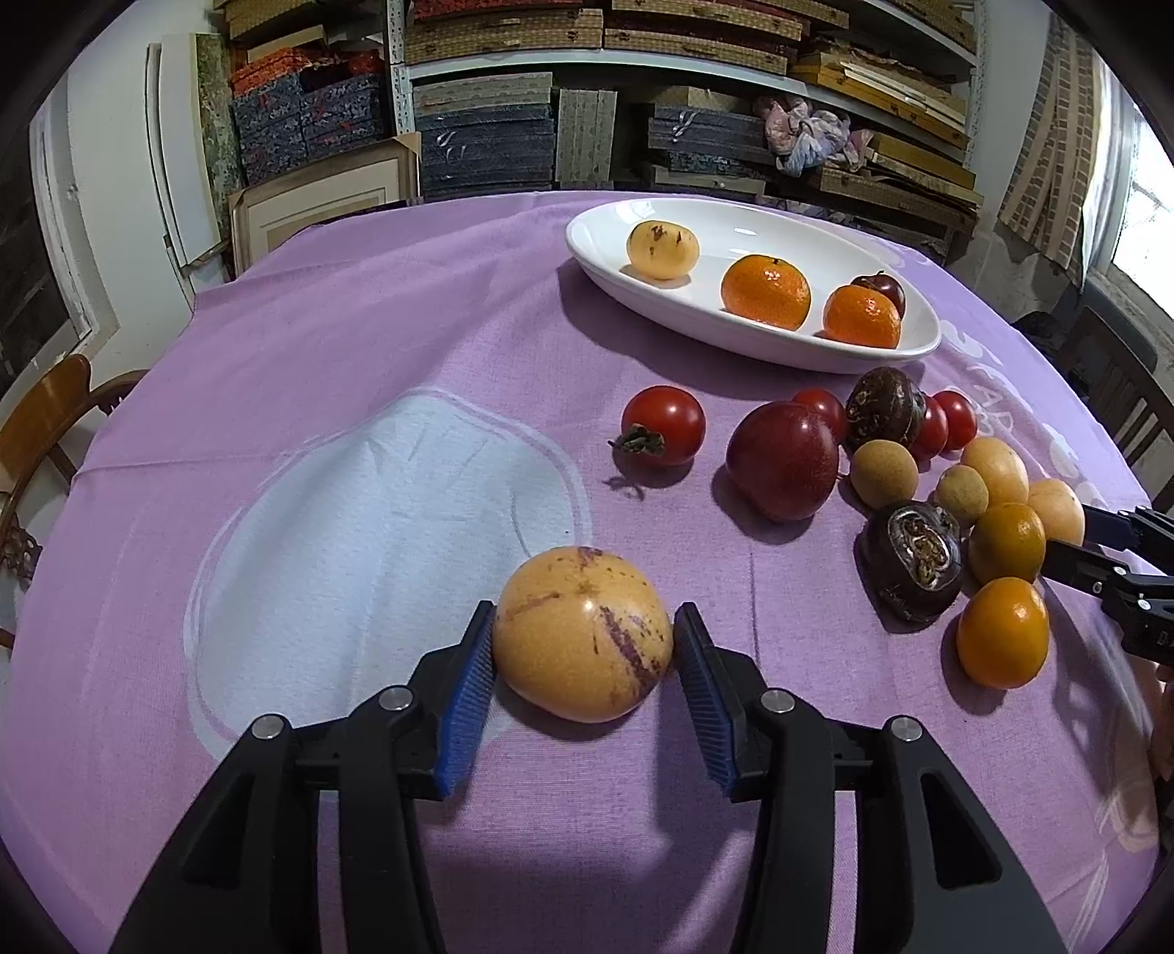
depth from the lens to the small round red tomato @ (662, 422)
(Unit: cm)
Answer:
around 15.1 cm
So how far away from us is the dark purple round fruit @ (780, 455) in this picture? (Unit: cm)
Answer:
around 13.2 cm
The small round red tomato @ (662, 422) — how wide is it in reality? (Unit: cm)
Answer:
around 2.9 cm
